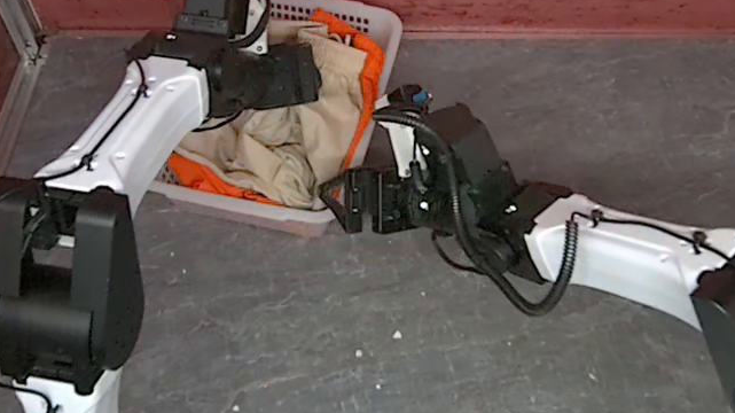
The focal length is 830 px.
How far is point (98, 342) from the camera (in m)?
0.543
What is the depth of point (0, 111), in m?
1.205
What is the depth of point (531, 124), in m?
1.138
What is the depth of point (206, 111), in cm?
71.7
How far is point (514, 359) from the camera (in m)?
0.921
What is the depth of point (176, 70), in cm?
68.7
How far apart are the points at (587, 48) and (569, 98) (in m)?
0.106
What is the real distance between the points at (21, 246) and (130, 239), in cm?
6.8
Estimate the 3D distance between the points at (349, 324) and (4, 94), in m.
0.649
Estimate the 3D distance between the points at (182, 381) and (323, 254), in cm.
21.6
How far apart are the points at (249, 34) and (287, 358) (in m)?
0.360
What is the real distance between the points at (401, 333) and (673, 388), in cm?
30.2
